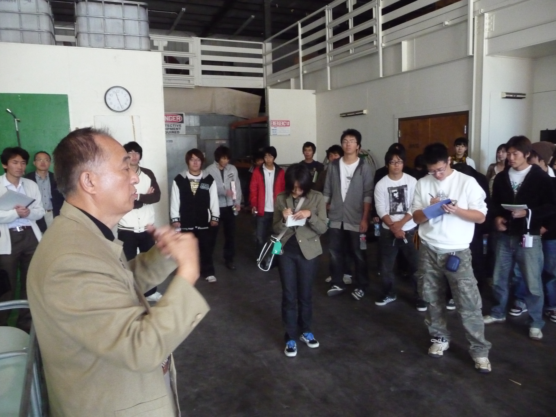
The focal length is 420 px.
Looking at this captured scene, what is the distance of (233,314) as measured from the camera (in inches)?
164

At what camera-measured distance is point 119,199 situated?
124 cm

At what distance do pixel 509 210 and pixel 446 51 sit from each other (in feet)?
11.3

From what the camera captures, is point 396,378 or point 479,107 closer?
point 396,378

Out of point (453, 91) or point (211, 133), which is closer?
point (453, 91)

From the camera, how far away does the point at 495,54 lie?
5363mm

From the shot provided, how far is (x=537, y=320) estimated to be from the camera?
136 inches

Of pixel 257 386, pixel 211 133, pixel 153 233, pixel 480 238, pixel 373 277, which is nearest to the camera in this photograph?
pixel 153 233

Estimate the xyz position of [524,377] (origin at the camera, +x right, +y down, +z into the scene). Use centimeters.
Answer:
(170, 116, 288)

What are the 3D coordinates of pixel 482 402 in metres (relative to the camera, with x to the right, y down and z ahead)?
(1.28, 1.21, 2.62)

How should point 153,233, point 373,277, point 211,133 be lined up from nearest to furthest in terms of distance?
point 153,233 → point 373,277 → point 211,133

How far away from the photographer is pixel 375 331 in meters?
3.69

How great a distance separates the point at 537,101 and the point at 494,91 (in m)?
0.78

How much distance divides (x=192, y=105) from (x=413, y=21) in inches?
234

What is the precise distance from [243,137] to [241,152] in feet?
1.38

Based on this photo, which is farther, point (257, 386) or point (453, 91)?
point (453, 91)

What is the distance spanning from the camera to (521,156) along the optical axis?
3.36m

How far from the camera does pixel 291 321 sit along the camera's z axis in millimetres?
3301

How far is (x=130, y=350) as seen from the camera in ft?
3.26

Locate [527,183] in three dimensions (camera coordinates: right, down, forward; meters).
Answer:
(2.03, -0.20, 3.40)

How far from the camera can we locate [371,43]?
7.34 metres

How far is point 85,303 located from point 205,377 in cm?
225

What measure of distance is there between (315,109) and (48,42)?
17.5 feet
